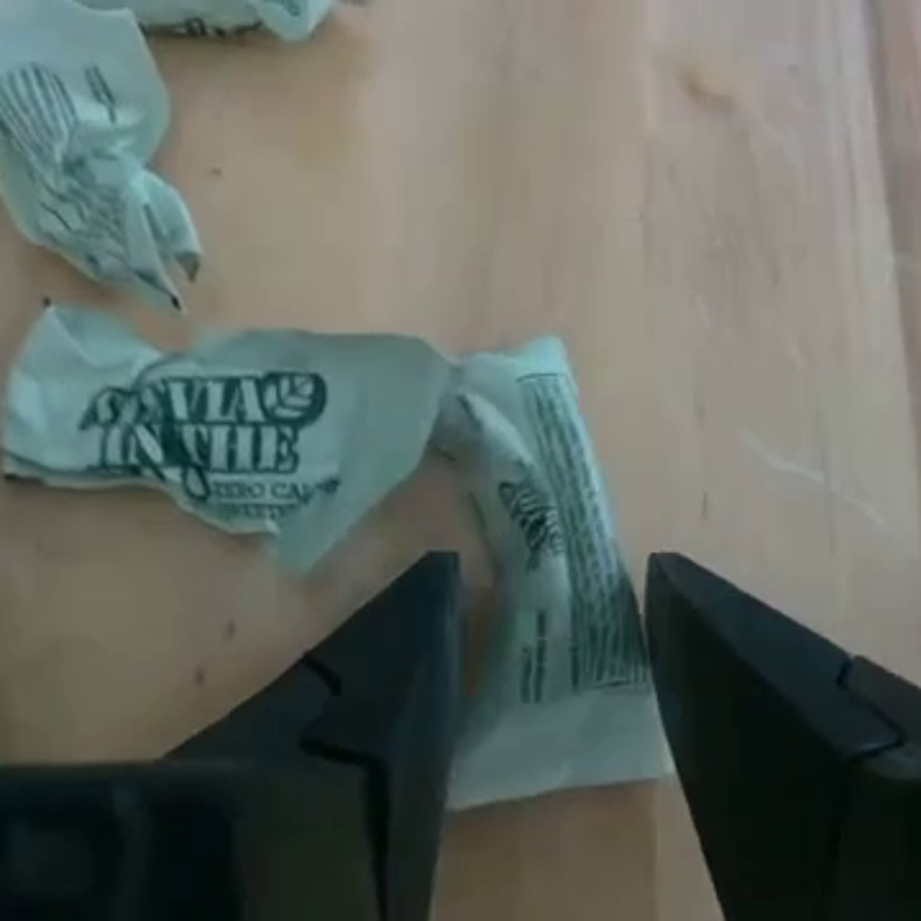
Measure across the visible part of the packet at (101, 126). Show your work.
Real span ≈ 2.4 cm
Opposite edges: (1, 189), (164, 88)
Apparent span = √((164 − 1)² + (189 − 88)²) = 192 px
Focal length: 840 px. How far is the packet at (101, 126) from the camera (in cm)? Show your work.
Depth = focal length × real span / apparent span = 840 × 2.4 / 192 = 10.5 cm
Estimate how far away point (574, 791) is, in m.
0.103
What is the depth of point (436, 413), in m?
0.100
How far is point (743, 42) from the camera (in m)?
0.143
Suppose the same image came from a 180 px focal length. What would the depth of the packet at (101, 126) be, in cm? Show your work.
Depth = focal length × real span / apparent span = 180 × 2.4 / 192 = 2.2 cm
